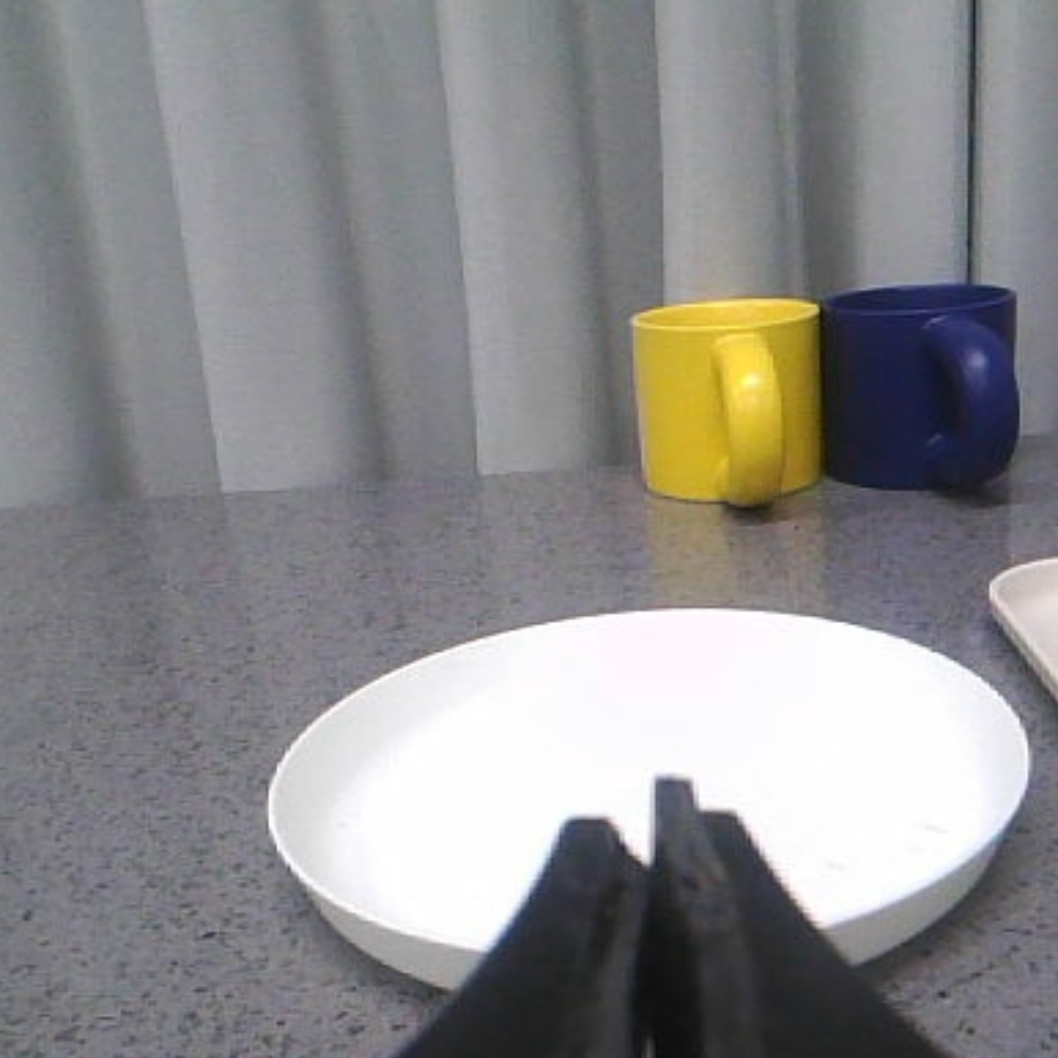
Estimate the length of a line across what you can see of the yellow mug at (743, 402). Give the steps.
Actual size ≈ 8.2 cm
Edge pixels: (639, 405), (817, 401)
Apparent size = √((817 - 639)² + (405 - 401)²) = 178 px
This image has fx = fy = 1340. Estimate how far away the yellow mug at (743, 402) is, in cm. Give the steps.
Depth = focal length · actual size / apparent size = 1340 · 8.2 / 178 = 61.7 cm
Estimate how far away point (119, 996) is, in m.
0.286
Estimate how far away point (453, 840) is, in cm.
33.4
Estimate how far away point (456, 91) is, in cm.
64.1
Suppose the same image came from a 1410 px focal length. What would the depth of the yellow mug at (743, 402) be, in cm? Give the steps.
Depth = focal length · actual size / apparent size = 1410 · 8.2 / 178 = 65.0 cm
